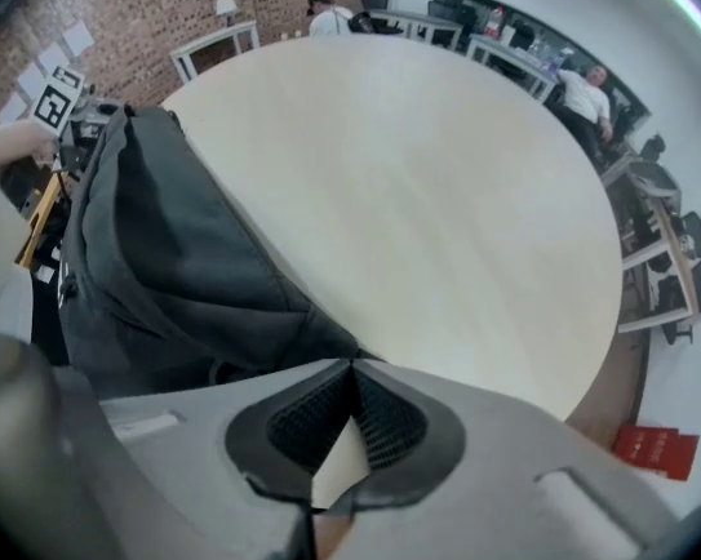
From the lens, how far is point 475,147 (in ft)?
0.68

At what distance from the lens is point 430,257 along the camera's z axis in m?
0.21

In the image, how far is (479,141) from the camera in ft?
0.69

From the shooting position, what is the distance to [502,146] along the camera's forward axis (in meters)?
0.21

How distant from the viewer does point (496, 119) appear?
0.21 metres

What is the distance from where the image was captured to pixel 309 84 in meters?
0.24

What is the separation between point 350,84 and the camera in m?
0.23
